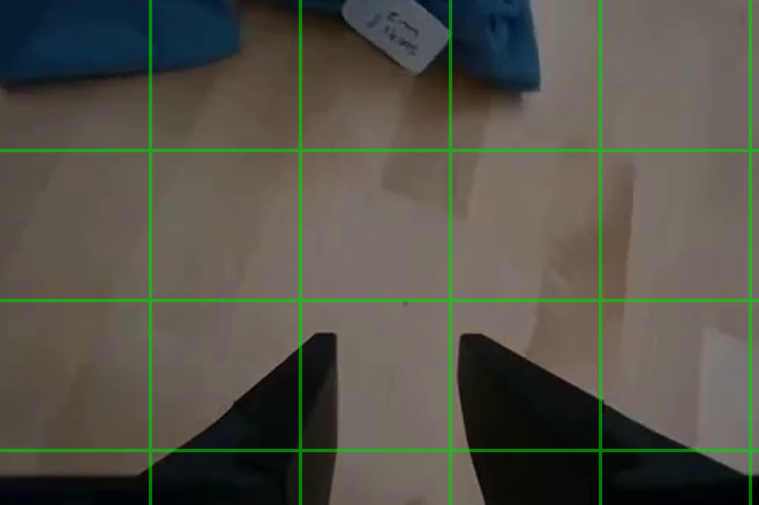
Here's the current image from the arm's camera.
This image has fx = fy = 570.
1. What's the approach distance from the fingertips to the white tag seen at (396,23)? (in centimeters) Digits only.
19.0
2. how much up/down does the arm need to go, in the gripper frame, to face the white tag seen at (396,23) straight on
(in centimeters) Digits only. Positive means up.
7.1
